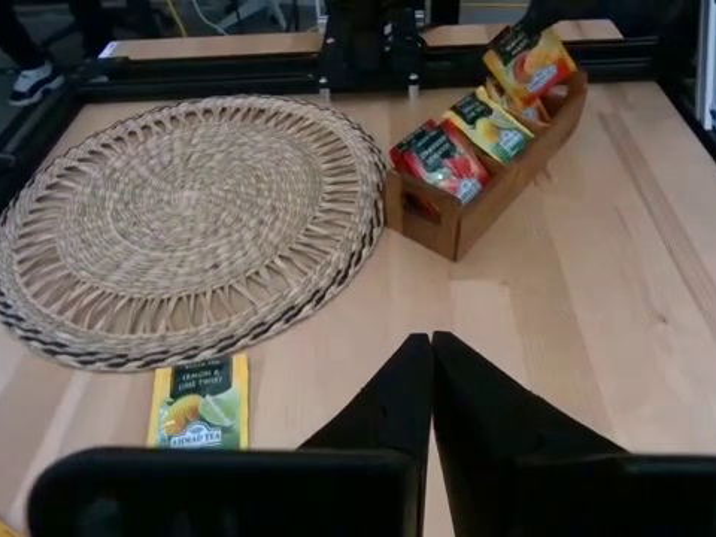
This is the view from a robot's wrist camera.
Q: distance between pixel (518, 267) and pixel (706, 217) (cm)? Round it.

19 cm

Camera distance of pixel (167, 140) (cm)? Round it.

55 cm

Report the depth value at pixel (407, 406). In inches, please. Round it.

3 in

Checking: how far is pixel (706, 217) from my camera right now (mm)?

414 mm

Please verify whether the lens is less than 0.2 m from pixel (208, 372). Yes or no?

No

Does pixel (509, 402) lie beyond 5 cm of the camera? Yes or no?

Yes

